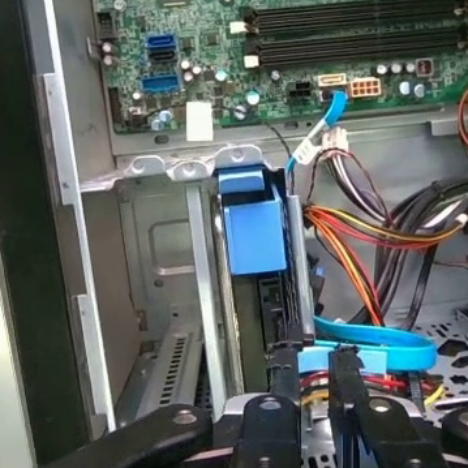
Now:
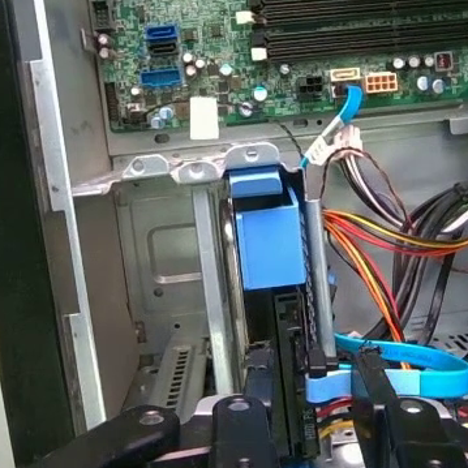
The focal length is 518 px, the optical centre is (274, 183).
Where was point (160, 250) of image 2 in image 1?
[160, 244]
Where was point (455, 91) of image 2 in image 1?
[436, 95]
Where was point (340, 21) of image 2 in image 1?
[328, 30]
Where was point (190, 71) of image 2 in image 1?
[188, 76]
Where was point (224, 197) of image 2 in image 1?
[214, 193]
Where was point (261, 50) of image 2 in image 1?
[253, 57]
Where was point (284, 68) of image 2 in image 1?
[275, 74]
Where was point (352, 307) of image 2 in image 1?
[340, 297]
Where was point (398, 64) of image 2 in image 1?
[381, 70]
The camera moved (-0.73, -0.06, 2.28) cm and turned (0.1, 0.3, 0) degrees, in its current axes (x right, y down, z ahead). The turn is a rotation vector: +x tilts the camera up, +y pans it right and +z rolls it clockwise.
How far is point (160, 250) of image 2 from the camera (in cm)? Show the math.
Match in image 1: (160, 244)
Lens distortion: small
Without the rotation = (160, 244) rotated by (-0.1, -0.3, 0) degrees = (157, 245)
Shift in y = 245 - 250 = -5 px, too small to triangulate
Depth by eye: about 33.4 cm
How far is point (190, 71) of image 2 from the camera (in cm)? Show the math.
Match in image 1: (188, 76)
Lens distortion: small
Without the rotation = (188, 76) rotated by (-0.1, -0.3, 0) degrees = (185, 77)
Shift in y = 77 - 71 = 6 px, too small to triangulate
Depth by eye: about 30.2 cm
